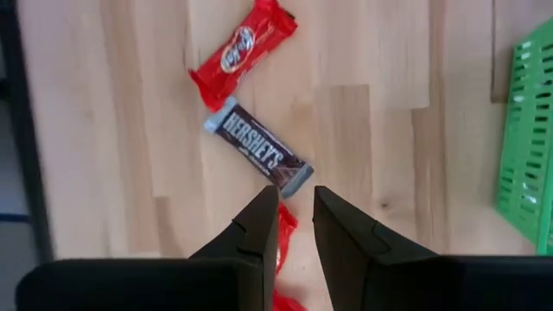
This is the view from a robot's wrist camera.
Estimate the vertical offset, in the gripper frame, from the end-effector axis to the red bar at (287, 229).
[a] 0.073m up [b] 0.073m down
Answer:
[b] 0.073m down
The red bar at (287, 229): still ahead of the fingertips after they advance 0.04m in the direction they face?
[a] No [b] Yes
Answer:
[b] Yes
